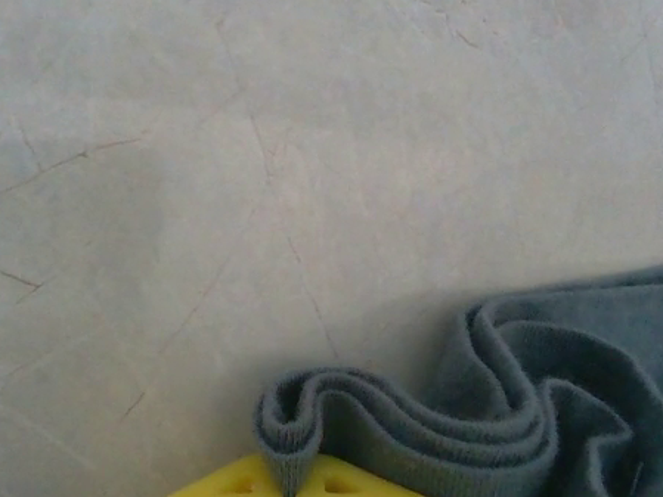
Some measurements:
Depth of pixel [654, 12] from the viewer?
Maybe 125 millimetres.

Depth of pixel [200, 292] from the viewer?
Maybe 87 millimetres.

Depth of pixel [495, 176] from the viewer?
Maybe 110 millimetres.

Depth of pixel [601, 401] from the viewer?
Maybe 101 millimetres.

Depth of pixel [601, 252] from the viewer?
Maybe 123 millimetres.

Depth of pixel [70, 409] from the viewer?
Maybe 80 millimetres.

